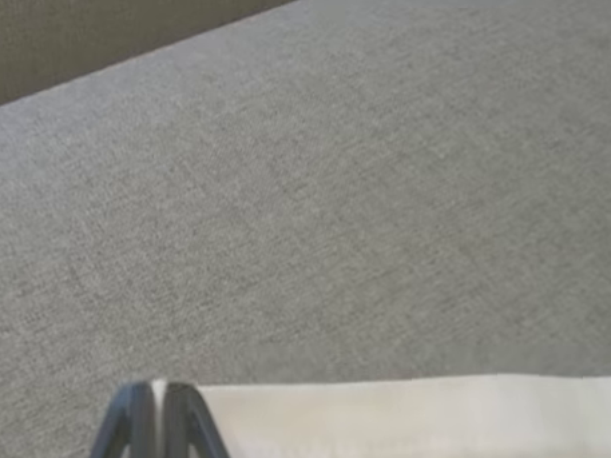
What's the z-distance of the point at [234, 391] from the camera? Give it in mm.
125 mm

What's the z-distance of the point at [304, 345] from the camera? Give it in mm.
136 mm

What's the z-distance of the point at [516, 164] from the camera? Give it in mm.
174 mm

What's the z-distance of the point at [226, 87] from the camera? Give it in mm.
180 mm

